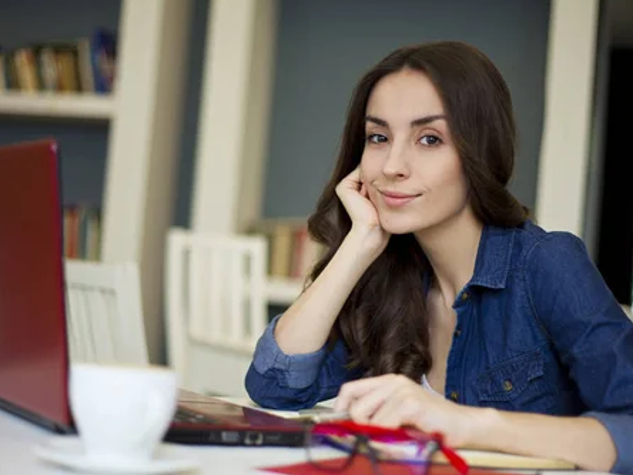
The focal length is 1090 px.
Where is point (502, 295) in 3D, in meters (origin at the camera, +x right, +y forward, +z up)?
(0.24, 1.44, -0.08)

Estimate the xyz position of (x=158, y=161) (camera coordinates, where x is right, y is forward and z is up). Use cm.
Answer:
(-64, 442, 31)

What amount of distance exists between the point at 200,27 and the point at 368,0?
0.73 m

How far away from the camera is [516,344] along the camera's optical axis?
4.64 ft

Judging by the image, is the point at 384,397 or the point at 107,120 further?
the point at 107,120

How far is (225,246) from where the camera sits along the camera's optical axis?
332 cm

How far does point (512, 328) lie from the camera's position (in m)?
1.41

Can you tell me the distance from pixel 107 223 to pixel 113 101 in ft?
1.55

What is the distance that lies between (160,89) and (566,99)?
1.57 meters

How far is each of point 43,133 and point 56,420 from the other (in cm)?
411

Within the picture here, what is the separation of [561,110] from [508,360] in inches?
103

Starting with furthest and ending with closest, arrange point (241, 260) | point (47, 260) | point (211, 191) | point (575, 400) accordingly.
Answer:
point (211, 191), point (241, 260), point (575, 400), point (47, 260)

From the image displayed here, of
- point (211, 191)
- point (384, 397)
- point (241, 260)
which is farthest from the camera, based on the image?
point (211, 191)

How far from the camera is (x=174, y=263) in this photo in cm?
343

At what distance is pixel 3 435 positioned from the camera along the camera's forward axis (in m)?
0.91

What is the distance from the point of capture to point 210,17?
4.40 meters

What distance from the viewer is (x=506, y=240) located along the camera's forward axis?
147 cm

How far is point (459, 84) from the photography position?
1489mm

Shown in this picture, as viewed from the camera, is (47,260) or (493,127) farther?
(493,127)

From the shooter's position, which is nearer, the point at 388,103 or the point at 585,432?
the point at 585,432

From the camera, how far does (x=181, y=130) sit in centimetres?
469

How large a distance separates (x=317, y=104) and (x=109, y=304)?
311 centimetres

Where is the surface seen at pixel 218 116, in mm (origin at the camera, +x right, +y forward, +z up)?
(-379, 4242, 470)
